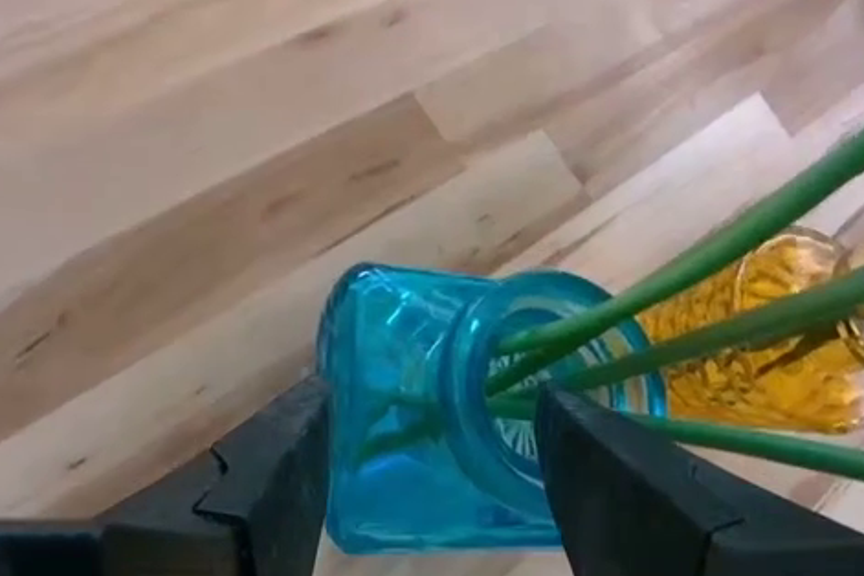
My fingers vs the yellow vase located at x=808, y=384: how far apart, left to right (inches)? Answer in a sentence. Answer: The sideways correction needed to align the end effector with the yellow vase located at x=808, y=384 is 5.2 inches to the right.
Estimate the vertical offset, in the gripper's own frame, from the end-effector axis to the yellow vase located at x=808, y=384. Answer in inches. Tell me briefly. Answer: Go 1.5 inches down.
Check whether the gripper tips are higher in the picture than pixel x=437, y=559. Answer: Yes.
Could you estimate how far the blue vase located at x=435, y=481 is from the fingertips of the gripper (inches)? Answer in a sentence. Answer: Measured from the fingertips, the blue vase located at x=435, y=481 is 1.4 inches away.
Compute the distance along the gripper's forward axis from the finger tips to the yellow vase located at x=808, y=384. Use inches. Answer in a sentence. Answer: In the pointing direction, the distance still to close between the jaws and the yellow vase located at x=808, y=384 is 3.3 inches.
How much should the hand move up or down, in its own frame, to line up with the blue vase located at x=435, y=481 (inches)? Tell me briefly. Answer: Move 1.2 inches down.
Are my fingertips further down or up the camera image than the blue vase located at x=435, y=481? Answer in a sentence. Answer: In the camera image, the fingertips appear further up.
